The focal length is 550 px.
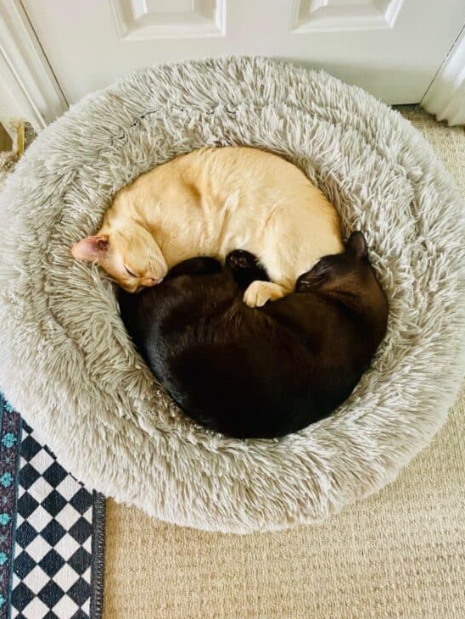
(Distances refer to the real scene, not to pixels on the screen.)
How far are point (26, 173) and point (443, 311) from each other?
0.84 metres

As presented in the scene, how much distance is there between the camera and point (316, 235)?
1.04 meters

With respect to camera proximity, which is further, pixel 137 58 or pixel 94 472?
pixel 137 58

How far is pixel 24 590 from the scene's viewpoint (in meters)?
1.08

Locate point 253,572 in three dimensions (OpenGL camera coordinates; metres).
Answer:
(0.04, -0.53, -1.12)

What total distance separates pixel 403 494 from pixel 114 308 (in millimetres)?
716

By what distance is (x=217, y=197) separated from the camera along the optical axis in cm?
107

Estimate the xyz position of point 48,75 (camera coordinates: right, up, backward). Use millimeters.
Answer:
(-392, 499, -1159)

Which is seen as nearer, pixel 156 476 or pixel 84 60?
pixel 156 476

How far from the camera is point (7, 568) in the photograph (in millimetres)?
1090

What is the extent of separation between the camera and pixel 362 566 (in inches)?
44.4

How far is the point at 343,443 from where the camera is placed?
98 centimetres

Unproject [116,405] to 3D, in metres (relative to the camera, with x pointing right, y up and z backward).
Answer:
(-0.21, -0.17, -0.97)

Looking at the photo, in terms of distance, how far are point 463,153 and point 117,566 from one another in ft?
4.12

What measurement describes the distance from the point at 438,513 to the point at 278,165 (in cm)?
80

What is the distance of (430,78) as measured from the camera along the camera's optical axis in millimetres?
1286

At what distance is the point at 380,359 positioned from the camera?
1.03 metres

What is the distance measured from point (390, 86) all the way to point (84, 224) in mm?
807

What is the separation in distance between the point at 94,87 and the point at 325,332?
29.9 inches

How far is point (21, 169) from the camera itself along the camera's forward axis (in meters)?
1.08
